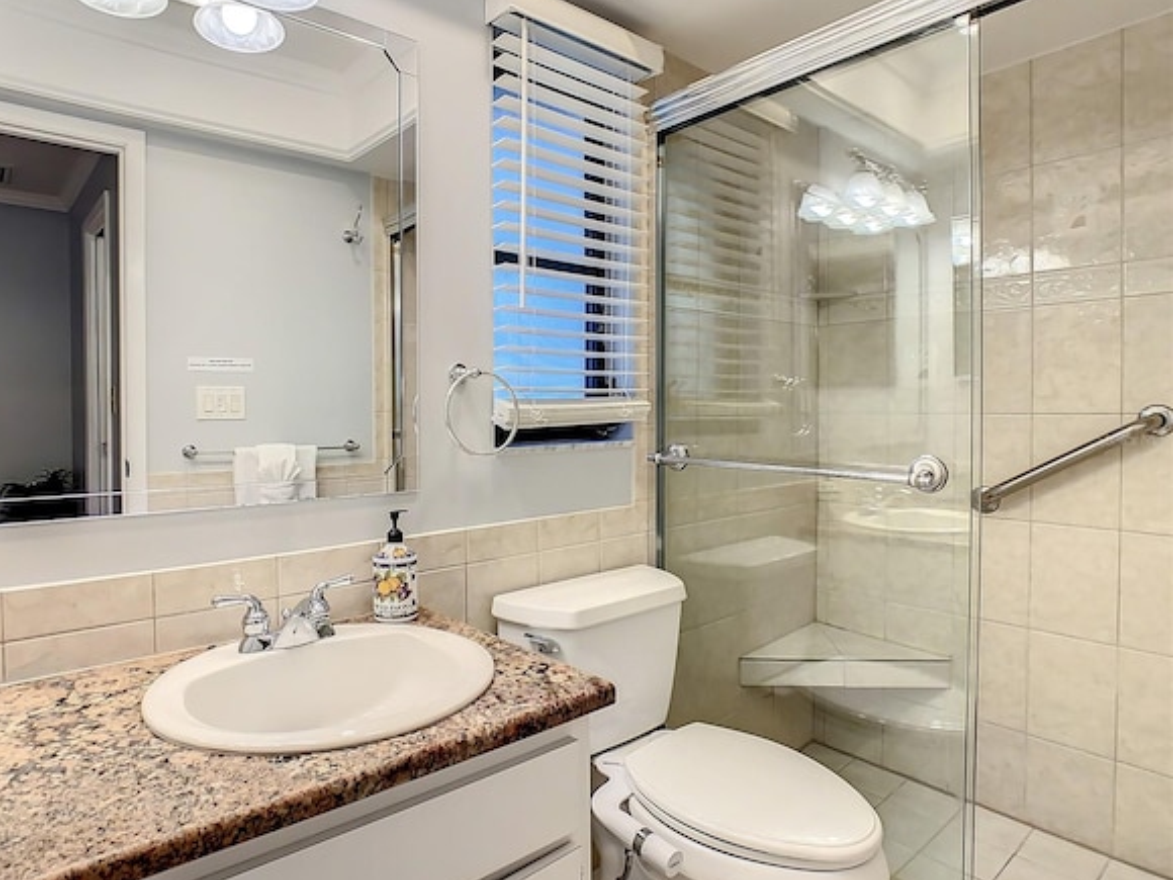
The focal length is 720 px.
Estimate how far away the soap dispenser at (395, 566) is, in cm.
135.2
